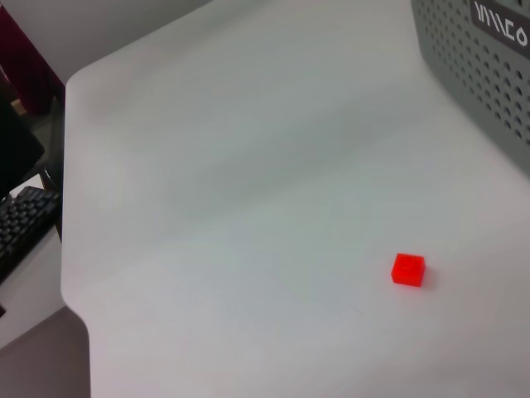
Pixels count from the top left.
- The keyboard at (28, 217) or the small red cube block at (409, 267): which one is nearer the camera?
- the small red cube block
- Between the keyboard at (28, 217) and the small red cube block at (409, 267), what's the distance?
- approx. 69 centimetres
